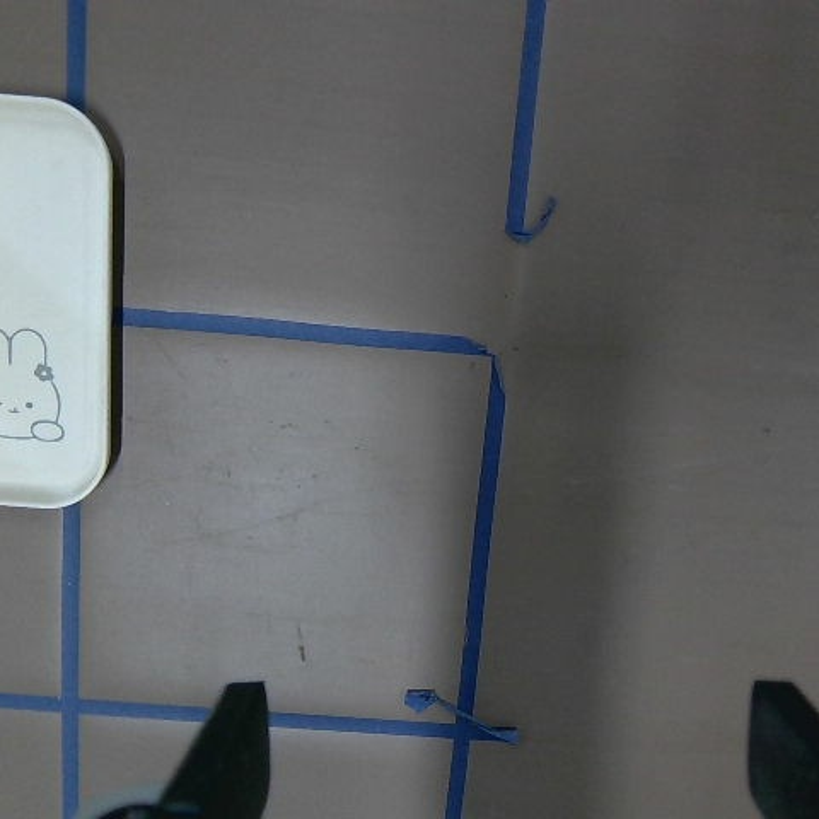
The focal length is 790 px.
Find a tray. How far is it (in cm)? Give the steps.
Position in the image: (9, 174)
Opposite edges: (8, 96), (8, 504)
Apparent span = 504 - 96 = 408 px
Physical span: about 22.4 cm
Depth = focal length * physical span / apparent span = 790 * 22.4 / 408 = 43.4 cm
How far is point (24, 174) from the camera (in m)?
0.425
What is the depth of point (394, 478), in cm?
46.3
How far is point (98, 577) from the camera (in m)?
0.468
